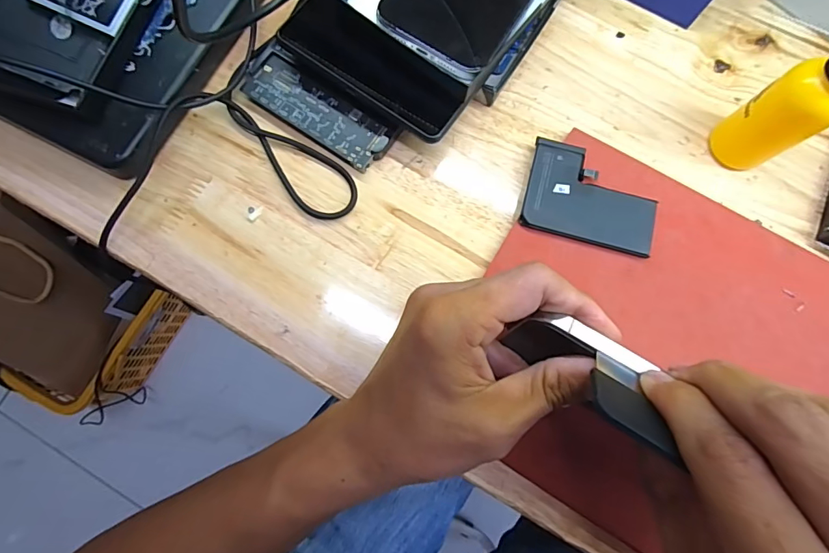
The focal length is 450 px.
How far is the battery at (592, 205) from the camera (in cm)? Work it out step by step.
Opposite edges: (527, 180), (655, 214)
Real size ≈ 8.0 cm
Size in pixels = √((655 − 527)² + (214 − 180)²) = 132 px
Distance from the camera = focal length × real size / size in pixels = 450 × 8.0 / 132 = 27.3 cm
